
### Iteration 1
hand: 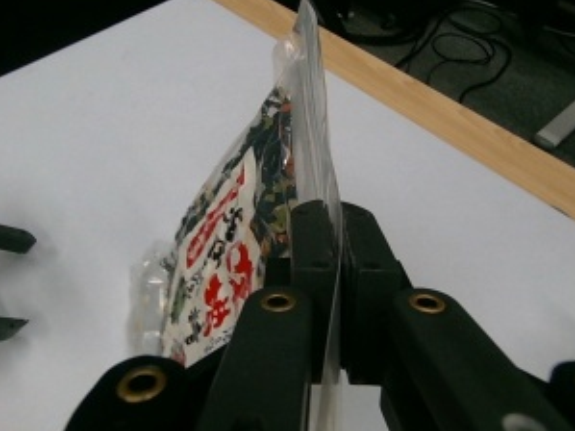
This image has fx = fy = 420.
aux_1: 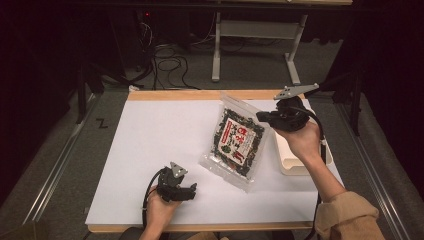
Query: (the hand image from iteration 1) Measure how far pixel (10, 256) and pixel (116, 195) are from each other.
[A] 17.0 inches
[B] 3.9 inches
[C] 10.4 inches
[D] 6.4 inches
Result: B

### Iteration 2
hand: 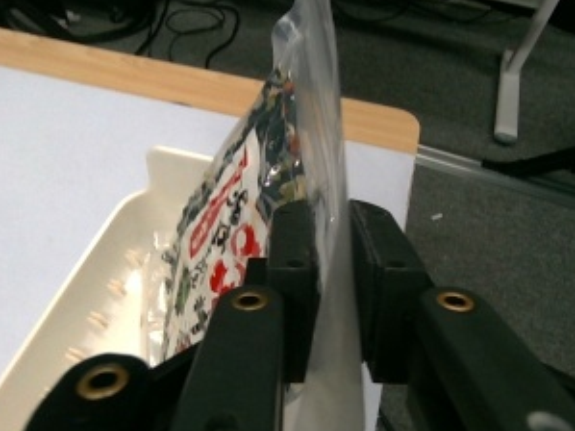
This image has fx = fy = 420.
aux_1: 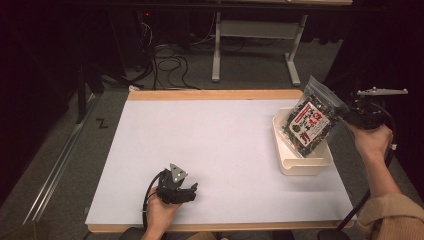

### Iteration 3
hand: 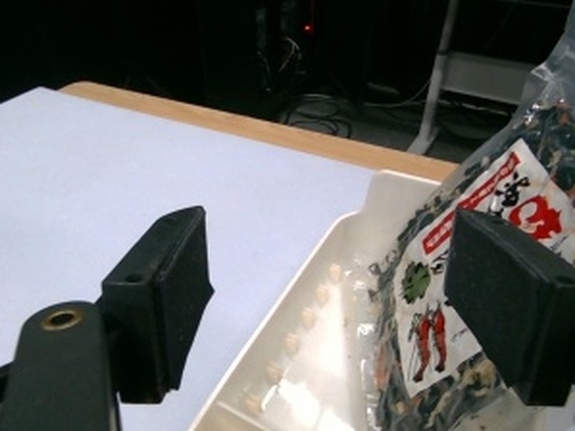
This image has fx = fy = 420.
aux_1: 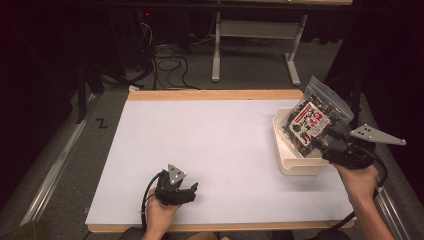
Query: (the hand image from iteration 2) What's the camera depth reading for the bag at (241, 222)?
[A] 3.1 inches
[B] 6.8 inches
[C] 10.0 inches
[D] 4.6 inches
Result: B
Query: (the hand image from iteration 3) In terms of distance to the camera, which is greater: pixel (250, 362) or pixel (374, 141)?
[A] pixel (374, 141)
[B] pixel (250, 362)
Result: A
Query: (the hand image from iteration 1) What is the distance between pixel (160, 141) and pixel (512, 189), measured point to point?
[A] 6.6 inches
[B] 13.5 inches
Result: B
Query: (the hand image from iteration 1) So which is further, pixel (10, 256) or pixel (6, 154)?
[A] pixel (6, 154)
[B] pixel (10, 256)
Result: A
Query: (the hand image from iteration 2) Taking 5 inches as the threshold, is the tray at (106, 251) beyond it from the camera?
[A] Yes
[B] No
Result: A
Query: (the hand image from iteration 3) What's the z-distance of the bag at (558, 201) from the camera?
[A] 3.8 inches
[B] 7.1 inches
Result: B
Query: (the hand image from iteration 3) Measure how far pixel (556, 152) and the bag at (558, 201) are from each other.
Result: 1.1 inches
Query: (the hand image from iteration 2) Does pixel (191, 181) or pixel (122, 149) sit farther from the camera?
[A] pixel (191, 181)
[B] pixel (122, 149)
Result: B
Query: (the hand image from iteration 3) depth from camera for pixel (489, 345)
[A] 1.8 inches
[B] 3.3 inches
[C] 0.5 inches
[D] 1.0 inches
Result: B
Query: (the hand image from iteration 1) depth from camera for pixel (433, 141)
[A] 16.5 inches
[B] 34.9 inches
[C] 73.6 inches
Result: A
